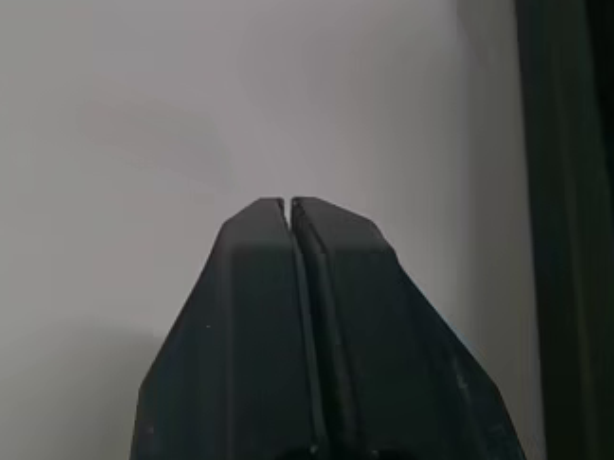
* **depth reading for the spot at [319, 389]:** 6.4 cm.
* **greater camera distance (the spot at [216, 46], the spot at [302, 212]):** The spot at [216, 46].
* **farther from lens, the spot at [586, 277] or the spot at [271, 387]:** The spot at [586, 277].
